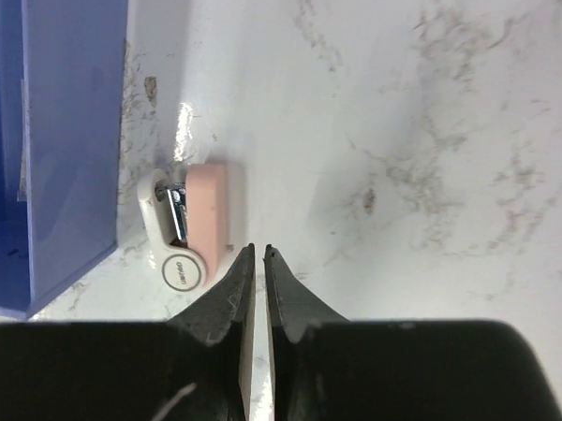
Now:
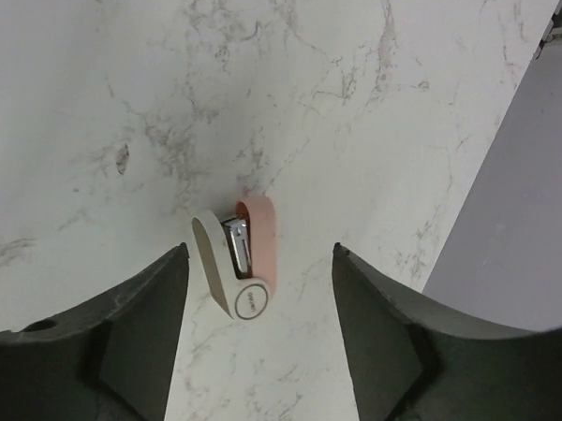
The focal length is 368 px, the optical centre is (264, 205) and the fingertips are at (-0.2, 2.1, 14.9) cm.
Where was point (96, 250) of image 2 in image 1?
[354, 281]
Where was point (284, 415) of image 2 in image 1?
out of view
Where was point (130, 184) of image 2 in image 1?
[378, 223]
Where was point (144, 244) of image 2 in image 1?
[398, 276]
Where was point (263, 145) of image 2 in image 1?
[532, 161]
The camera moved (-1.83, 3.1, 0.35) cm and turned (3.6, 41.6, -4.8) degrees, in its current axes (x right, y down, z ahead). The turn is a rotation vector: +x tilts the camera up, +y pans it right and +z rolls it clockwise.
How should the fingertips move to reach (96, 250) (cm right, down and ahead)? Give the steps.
Match in image 1: (354, 281)
Lens distortion: small
With the camera's turn undone = (354, 281) rotated by (-3.6, -41.6, 4.8) degrees = (60, 312)
Shift in y = 312 - 250 = 62 px
Pixels from centre = 312 - 205 = 107 px
Depth = (focal length × move down - pixels from centre × move ahead) / shift = (368 × 3.1 - 107 × 0.35) / 62 = (1140.8 - 37.45) / 62 = 1103.35 / 62 = 17.8 cm
Right of the camera = (x - centre x) × depth / focal length = (96 - 264) × 17.8 / 368 = -8.1 cm
Down from the camera = (y - centre y) × depth / focal length = (250 - 205) × 17.8 / 368 = 2.2 cm
From the fingertips = (right, down, depth) - fingertips = (-8.1, 2.2, 17.8) - (-0.2, 2.1, 14.9) = (-7.9, 0.1, 2.9) cm
Between the fingers? no
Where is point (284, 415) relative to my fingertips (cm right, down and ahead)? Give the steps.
Match in image 1: out of view, so can't triangulate
Depth ≈ 27.2 cm
Right of the camera ≈ 1.5 cm
Down from the camera ≈ 15.7 cm
From the fingertips = (right, down, depth) - fingertips = (1.5, 15.7, 27.2) - (-0.2, 2.1, 14.9) = (1.7, 13.6, 12.3) cm
Between the fingers? no
